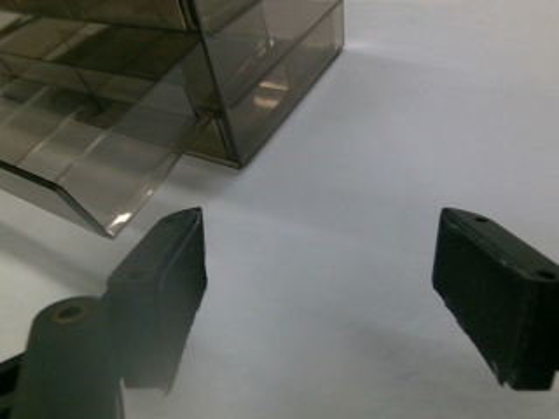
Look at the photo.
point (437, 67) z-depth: 231 mm.
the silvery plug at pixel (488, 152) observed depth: Can't see any silvery plug.
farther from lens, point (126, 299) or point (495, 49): Point (495, 49).
